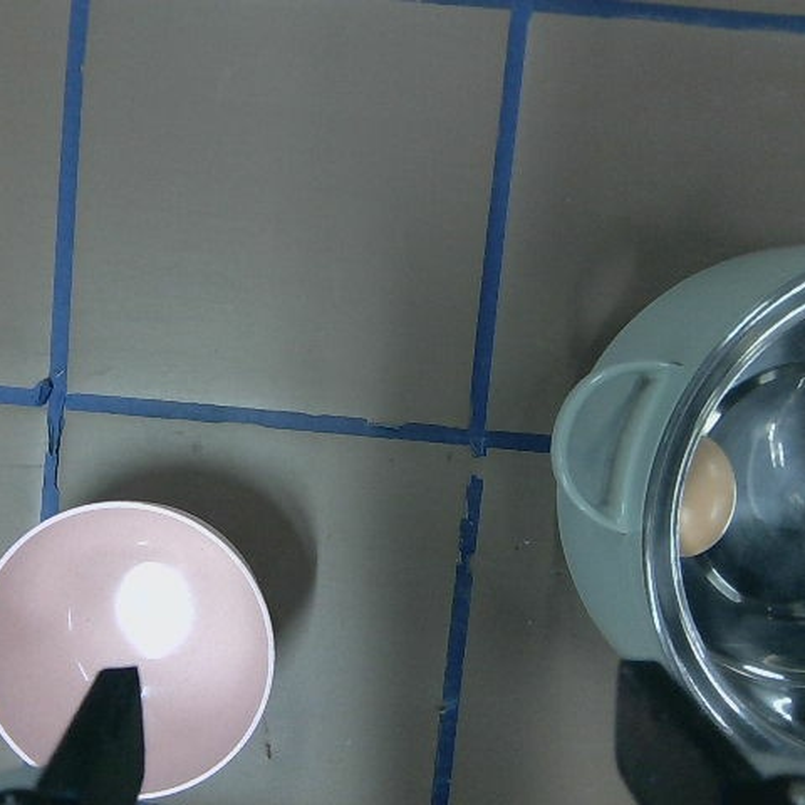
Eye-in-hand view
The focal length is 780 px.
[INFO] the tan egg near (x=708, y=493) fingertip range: 26.4 centimeters.
